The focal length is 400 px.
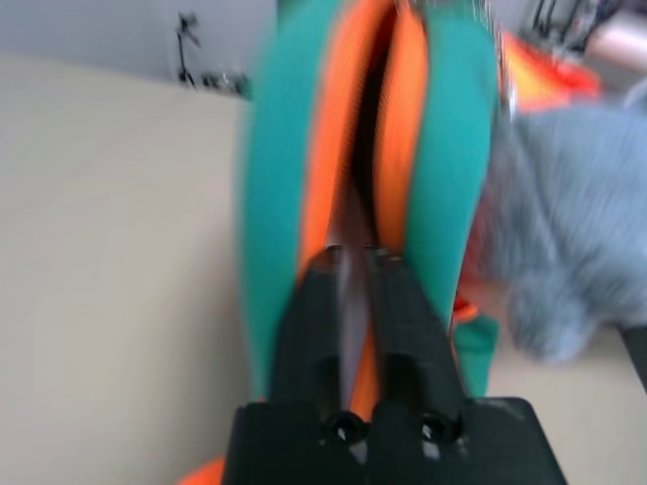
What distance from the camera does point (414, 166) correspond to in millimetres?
112

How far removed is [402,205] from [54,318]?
301mm

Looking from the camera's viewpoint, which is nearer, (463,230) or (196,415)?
(463,230)

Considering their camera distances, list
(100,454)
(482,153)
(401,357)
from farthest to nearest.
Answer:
(100,454) → (482,153) → (401,357)

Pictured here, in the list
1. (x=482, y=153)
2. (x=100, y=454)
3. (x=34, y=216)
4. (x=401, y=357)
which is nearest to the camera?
(x=401, y=357)

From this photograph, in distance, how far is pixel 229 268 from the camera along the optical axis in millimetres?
367

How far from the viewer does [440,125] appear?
0.112 m

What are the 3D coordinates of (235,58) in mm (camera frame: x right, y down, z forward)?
(-444, -923, 1972)

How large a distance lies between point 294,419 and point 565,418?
305 mm

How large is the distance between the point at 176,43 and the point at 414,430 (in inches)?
91.23

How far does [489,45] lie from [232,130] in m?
0.504

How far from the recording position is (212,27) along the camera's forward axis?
1.895 metres

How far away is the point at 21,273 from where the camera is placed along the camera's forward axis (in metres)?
0.327

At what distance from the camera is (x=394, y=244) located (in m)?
0.110

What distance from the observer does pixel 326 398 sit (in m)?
0.074

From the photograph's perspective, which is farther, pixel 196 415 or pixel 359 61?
pixel 196 415

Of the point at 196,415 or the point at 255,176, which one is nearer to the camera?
the point at 255,176

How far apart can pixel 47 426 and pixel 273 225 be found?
23.1 centimetres

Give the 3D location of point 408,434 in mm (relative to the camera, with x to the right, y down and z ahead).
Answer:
(13, 29, 61)

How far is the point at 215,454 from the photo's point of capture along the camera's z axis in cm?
24.2

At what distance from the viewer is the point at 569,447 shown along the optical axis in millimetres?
273

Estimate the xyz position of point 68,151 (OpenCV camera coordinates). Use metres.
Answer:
(-0.309, -0.112, 0.478)

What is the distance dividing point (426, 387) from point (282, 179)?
0.071 meters
